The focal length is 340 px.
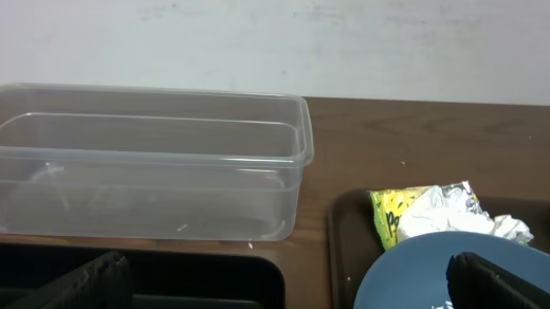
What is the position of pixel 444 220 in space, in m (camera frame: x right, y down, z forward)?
(0.160, 0.062, 0.316)

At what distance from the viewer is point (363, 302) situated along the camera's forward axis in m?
0.225

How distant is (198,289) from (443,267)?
0.633ft

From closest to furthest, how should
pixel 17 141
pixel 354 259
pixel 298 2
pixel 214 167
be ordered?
1. pixel 214 167
2. pixel 354 259
3. pixel 17 141
4. pixel 298 2

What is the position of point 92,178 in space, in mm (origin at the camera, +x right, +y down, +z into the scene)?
(-147, 19, 283)

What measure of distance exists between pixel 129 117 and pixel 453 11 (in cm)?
51.7

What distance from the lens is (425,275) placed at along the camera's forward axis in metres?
0.263

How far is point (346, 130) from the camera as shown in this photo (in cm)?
51.9

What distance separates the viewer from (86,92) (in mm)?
369

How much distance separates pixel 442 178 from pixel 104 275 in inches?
16.44

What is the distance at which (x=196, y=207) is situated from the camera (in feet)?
0.988

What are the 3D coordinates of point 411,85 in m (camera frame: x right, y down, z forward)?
(0.248, -0.125, 0.609)

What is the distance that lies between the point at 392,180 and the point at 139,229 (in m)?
0.287

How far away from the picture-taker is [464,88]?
613 mm

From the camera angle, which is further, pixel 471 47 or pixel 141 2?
pixel 471 47

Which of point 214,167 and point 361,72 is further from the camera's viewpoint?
point 361,72

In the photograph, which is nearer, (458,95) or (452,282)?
(452,282)

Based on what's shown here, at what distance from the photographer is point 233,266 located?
0.255m

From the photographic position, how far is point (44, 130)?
397 millimetres

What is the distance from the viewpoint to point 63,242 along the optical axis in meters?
0.319

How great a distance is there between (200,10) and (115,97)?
0.808 feet

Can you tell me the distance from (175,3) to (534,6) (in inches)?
23.00

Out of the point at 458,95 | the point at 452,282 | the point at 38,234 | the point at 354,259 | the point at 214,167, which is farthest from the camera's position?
the point at 458,95
